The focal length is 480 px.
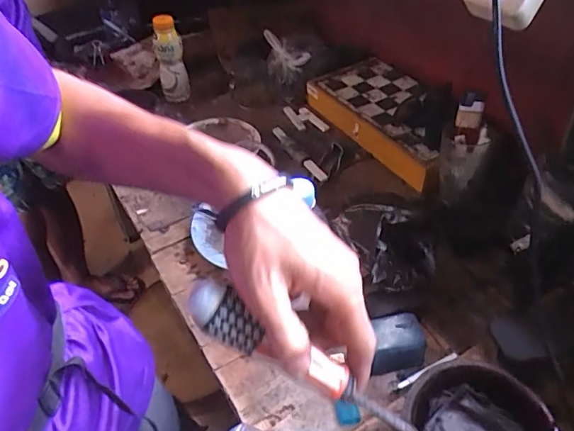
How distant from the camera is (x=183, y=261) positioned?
2.361 feet

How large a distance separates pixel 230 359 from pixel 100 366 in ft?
0.548

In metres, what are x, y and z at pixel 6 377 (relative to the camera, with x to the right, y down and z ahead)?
(-0.187, 0.108, 0.320)

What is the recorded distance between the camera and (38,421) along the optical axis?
402 millimetres

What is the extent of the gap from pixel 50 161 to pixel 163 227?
1.252 ft

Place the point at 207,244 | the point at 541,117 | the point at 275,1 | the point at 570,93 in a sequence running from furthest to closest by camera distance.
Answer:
the point at 275,1
the point at 541,117
the point at 570,93
the point at 207,244

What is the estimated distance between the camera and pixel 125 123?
0.349 meters

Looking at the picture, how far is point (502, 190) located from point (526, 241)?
0.100 metres

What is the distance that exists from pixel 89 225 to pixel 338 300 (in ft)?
5.715

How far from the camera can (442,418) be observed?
48.7 cm

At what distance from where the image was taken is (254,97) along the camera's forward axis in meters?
1.046

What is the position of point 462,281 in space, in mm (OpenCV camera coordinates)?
(251, 95, 688)

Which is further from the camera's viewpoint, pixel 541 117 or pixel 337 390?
pixel 541 117

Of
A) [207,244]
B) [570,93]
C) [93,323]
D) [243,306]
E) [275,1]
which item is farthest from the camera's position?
[275,1]

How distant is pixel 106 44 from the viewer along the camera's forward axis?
1.176 m

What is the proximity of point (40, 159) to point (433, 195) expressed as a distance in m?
0.569

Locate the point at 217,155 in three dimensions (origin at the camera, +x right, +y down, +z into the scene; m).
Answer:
(-0.045, -0.038, 0.308)

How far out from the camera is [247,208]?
0.936 ft

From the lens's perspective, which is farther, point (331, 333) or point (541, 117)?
point (541, 117)

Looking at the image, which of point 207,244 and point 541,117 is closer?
point 207,244

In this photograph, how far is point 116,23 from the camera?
1.145 meters

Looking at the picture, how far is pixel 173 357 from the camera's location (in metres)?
1.075

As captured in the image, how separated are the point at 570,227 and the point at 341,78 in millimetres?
527
